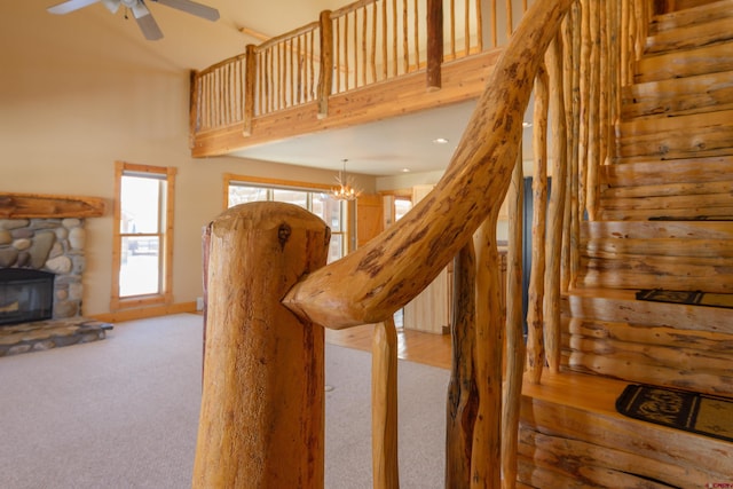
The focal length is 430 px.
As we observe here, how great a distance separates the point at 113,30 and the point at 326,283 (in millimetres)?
7116

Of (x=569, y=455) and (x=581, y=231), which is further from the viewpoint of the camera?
(x=581, y=231)

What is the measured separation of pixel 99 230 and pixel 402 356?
4.44m

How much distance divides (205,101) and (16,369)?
4427 mm

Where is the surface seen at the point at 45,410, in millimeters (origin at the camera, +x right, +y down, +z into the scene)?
(-2230, 1153, 2975)

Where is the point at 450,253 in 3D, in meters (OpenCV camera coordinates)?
(0.11, 0.01, 0.55)

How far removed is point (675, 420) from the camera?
37.2 inches

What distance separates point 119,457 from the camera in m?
2.35

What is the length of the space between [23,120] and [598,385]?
21.3ft

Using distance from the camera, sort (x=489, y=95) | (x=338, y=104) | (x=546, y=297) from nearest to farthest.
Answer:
(x=489, y=95), (x=546, y=297), (x=338, y=104)

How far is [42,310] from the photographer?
5.28 m

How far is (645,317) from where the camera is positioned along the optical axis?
4.11 ft

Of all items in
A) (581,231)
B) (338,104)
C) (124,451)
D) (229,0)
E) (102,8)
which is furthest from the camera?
(229,0)

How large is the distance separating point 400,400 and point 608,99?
2358 mm

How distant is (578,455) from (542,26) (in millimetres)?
986

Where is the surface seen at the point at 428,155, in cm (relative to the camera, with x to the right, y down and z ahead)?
(104, -149, 716)

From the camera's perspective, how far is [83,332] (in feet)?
15.9

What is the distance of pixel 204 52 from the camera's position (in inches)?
268

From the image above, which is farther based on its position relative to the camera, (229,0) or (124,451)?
(229,0)

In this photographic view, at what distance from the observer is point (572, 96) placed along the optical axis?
5.05 feet

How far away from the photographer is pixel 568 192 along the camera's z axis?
139 centimetres

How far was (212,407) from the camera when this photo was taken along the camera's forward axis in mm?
493

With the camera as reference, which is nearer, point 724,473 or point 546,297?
point 724,473
